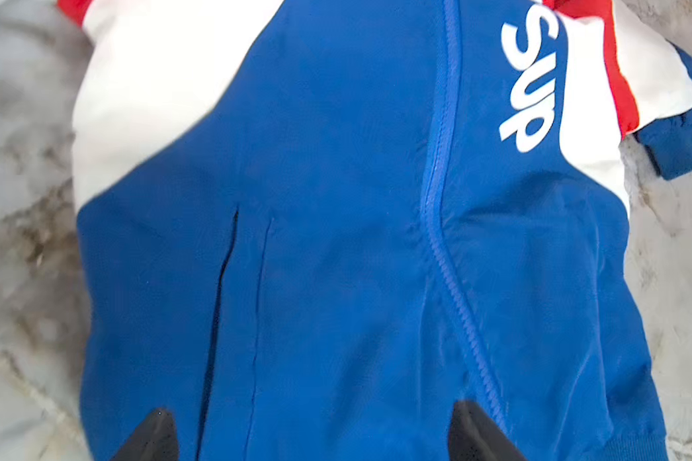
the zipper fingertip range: 22 cm.
